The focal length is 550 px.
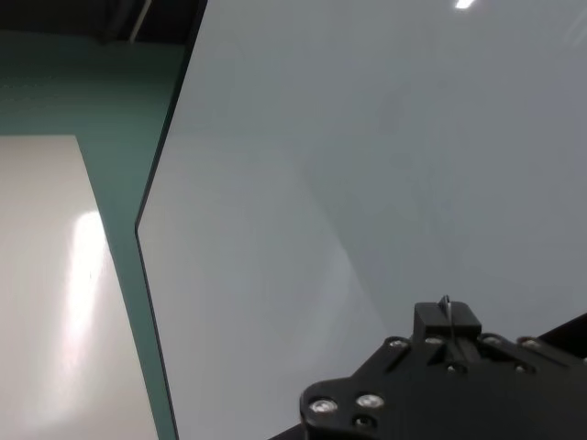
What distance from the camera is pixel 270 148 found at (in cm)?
47.7

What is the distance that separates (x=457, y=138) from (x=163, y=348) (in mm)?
629

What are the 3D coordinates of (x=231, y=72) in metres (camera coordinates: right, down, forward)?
(-0.068, -0.150, 0.539)

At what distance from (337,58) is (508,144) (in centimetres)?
15.8

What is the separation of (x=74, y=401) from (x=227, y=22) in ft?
2.85

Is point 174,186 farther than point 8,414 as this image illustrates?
No

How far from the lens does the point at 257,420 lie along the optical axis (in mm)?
528

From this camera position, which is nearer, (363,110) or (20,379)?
(363,110)

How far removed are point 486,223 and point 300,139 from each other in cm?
19.1

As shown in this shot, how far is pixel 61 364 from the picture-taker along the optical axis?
114.0 centimetres

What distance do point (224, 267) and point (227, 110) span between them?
0.16 metres

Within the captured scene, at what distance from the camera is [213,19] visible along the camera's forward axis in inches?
22.37

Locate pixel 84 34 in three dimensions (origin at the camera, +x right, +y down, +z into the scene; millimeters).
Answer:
(-773, -689, 1997)

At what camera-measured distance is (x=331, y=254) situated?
1.320ft

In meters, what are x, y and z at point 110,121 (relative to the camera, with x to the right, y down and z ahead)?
(-0.624, -0.347, 1.823)

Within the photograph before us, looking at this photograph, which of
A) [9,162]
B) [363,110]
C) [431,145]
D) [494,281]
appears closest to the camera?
[494,281]

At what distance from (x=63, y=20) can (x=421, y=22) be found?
1933 millimetres

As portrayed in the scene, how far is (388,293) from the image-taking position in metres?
0.35

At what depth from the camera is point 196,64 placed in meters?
0.62

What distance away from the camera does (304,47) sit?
418 millimetres

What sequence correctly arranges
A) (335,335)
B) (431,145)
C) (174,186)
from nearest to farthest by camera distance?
1. (431,145)
2. (335,335)
3. (174,186)

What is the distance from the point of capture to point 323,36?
0.40 metres

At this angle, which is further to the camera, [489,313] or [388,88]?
[388,88]
